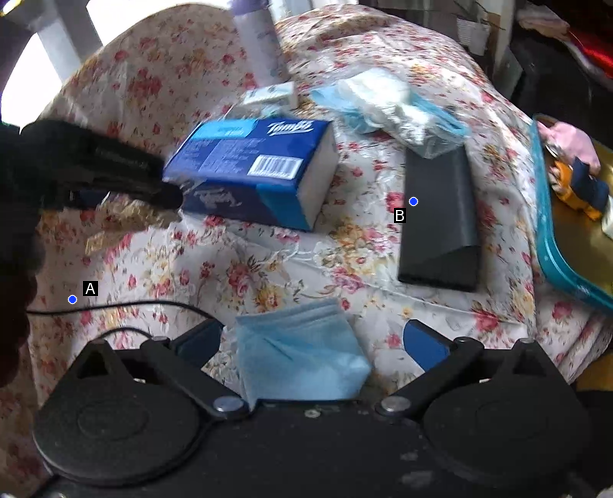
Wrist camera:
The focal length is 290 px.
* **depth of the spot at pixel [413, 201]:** 0.218 metres
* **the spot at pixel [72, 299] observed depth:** 0.242 metres
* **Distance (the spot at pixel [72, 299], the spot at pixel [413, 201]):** 0.374 metres
